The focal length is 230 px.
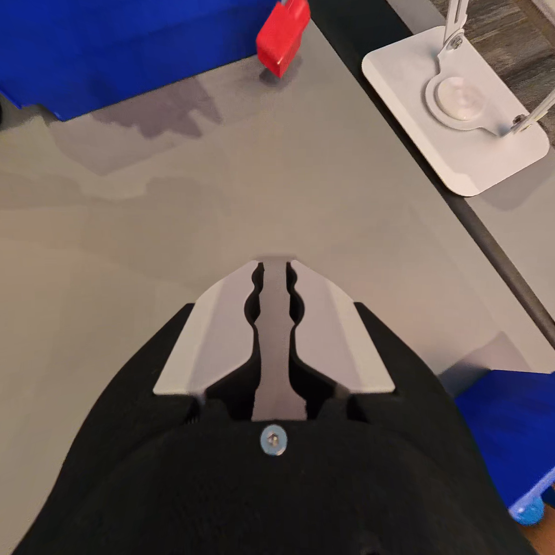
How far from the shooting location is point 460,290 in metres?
0.247

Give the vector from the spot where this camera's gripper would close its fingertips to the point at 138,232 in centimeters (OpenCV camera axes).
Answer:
(-13.7, -3.8, 8.6)

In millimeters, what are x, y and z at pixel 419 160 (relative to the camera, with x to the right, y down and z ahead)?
(170, -139, 278)

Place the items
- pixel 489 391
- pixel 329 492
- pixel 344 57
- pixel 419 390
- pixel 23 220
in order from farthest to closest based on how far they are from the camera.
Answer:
pixel 344 57 → pixel 23 220 → pixel 489 391 → pixel 419 390 → pixel 329 492

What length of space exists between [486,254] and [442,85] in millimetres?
214

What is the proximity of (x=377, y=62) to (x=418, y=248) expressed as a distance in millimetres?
248

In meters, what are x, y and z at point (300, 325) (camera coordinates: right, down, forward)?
(0.008, 0.018, 0.085)

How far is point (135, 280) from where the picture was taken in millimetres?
221

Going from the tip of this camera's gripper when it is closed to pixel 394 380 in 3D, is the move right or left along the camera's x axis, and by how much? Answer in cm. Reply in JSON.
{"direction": "right", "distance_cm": 3.5}

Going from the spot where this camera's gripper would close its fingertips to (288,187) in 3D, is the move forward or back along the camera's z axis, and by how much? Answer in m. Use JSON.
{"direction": "forward", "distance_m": 0.110}

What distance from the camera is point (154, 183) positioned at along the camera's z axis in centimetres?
24.3

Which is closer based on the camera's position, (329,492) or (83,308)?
(329,492)

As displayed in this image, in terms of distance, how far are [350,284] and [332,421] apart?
19.4cm

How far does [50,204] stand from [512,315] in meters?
0.486

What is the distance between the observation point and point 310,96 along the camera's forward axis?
0.928 ft

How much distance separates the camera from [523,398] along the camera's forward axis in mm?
175

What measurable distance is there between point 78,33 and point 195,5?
103 mm

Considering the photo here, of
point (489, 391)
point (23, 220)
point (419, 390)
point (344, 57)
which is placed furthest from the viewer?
point (344, 57)

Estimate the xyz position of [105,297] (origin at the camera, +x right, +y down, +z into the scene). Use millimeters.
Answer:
(-160, 18, 216)

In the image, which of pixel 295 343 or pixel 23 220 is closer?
pixel 295 343

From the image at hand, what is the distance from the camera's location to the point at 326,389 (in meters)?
0.067

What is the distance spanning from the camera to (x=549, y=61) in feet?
4.556

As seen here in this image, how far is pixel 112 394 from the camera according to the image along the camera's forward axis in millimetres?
63

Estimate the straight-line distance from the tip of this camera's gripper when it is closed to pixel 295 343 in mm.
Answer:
73

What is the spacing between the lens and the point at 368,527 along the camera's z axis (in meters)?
0.039

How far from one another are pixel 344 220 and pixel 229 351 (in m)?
0.217

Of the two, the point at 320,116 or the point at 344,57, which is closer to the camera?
the point at 320,116
